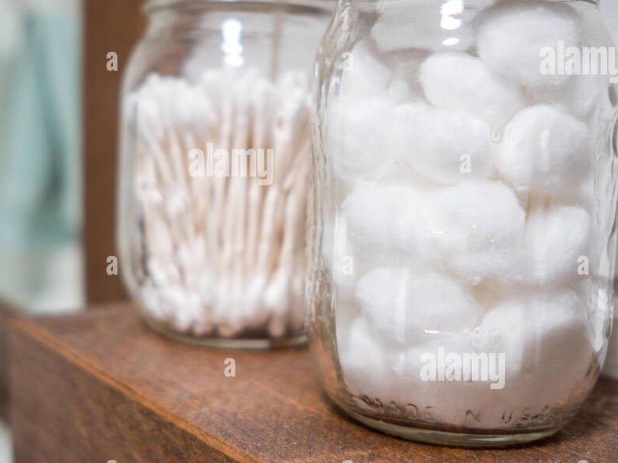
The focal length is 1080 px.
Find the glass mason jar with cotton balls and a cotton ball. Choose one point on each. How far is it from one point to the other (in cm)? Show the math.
Glass mason jar with cotton balls: at (466, 161), depth ~ 25.7 cm
Cotton ball: at (415, 304), depth ~ 26.0 cm
Offset in the image plane ~ 3.6 cm
Depth offset = 26.0 - 25.7 = 0.3 cm
Total distance = sqrt(offset in the image plane**2 + depth offset**2) = sqrt(3.6**2 + 0.3**2) = 3.6 cm
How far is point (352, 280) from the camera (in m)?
0.274
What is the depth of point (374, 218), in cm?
26.6
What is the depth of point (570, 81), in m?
0.263
